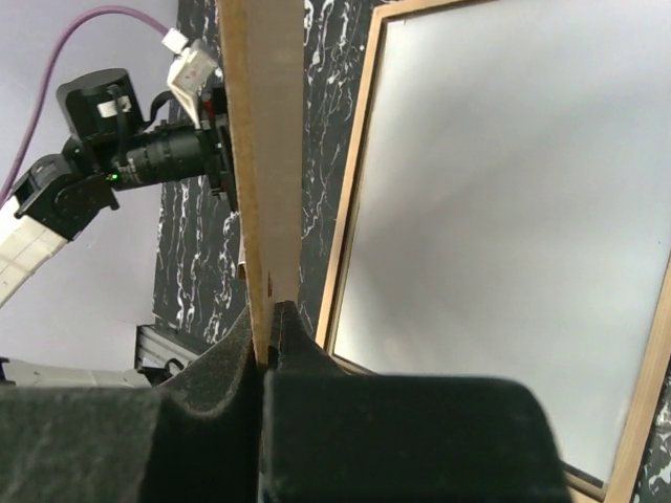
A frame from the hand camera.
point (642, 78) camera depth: 37.3 cm
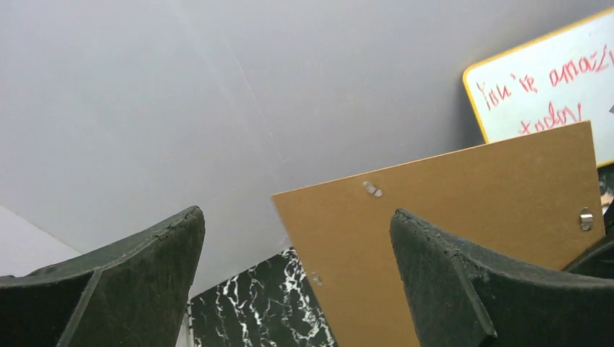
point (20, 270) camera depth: 44.6 cm
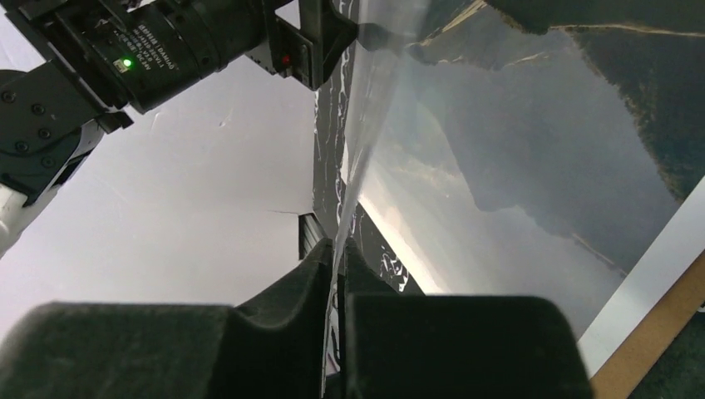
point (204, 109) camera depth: 48.8 cm
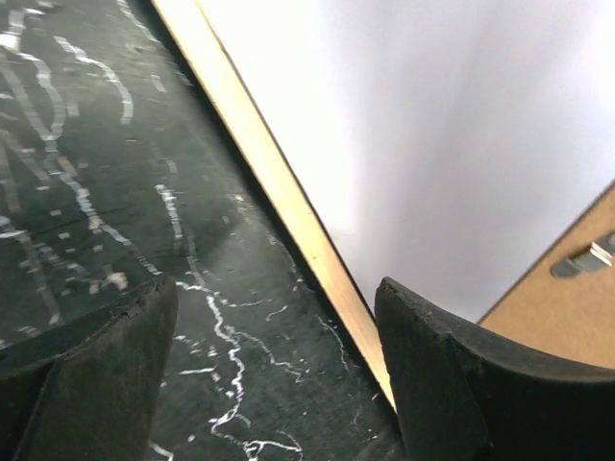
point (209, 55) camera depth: 16.8 cm
